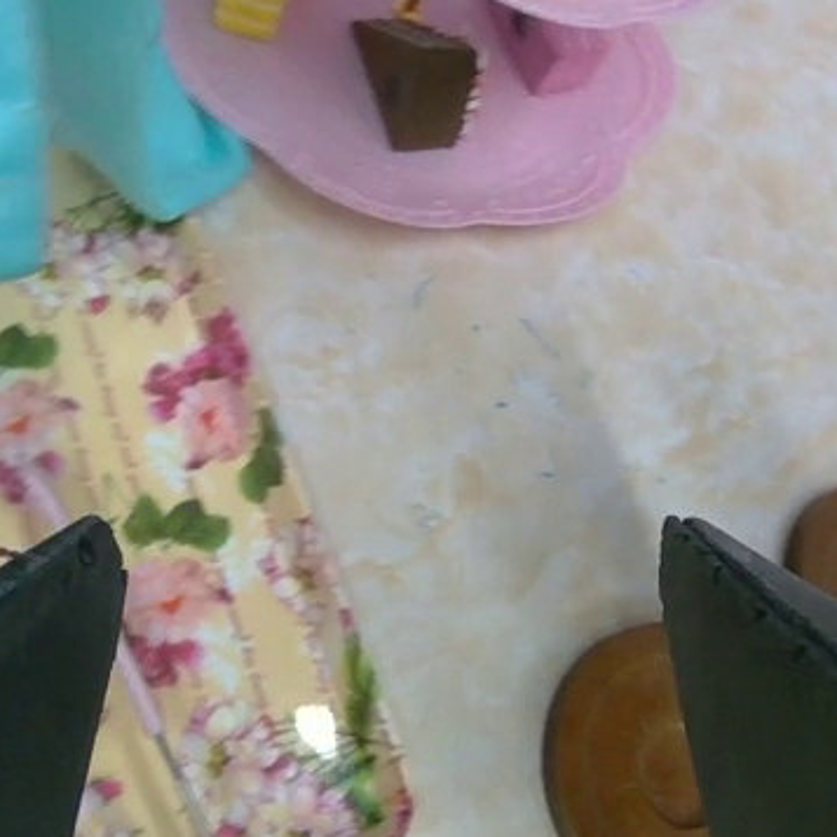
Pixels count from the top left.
> To pick up the brown cake slice at (425, 66), how wide is it across, in centimeters? Use a full sentence.
Width-wise, the brown cake slice at (425, 66) comes in at 5.0 cm.
> From the round brown saucer at (624, 800), how far is the brown cake slice at (425, 66), in centimeters? Use a full sentence.
As the crow flies, the round brown saucer at (624, 800) to the brown cake slice at (425, 66) is 29.5 cm.
> In this picture, how far from the camera is the round brown saucer at (624, 800), in centimeters? Use a full sentence.
In camera coordinates, the round brown saucer at (624, 800) has a depth of 36.5 cm.
